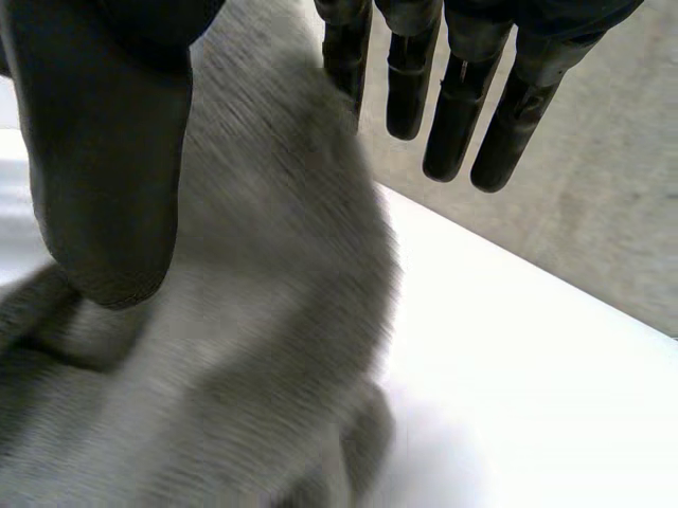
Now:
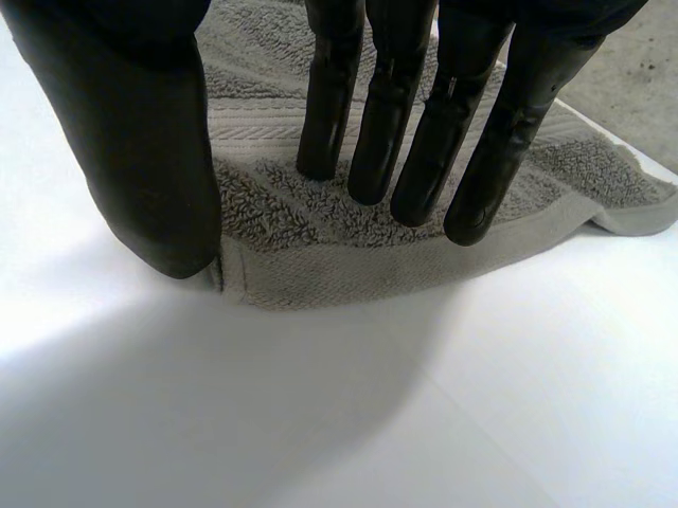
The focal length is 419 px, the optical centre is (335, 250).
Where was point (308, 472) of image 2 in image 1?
out of view
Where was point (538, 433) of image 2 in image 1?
out of view
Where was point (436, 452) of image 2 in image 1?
out of view
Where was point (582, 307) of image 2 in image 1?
out of view
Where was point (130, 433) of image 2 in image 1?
out of view
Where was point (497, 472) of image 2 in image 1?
out of view
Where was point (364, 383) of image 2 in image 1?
out of view
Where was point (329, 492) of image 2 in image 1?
out of view
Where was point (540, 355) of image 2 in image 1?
out of view
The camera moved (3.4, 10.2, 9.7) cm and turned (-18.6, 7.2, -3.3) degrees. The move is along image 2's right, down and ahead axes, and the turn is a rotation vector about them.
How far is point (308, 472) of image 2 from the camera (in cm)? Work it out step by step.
Match in image 1: out of view, so can't triangulate
Estimated depth ≈ 9.2 cm
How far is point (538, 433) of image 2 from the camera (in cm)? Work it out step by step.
Match in image 1: out of view, so can't triangulate
Estimated depth ≈ 12.1 cm
